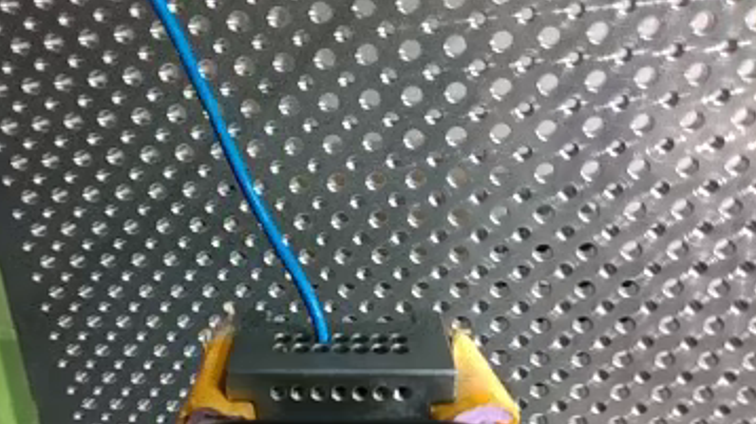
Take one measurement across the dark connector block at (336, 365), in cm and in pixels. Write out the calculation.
Real span ≈ 4.1 cm
Edges: (227, 364), (453, 367)
Span in pixels = √((453 - 227)² + (367 - 364)²) = 226 px
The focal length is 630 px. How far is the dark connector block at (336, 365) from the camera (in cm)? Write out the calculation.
Depth = focal length · real span / span in pixels = 630 · 4.1 / 226 = 11.4 cm
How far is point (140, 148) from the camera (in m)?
0.34
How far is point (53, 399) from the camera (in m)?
0.42
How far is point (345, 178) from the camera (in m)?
0.32
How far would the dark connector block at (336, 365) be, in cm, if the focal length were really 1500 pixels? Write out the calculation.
Depth = focal length · real span / span in pixels = 1500 · 4.1 / 226 = 27.2 cm
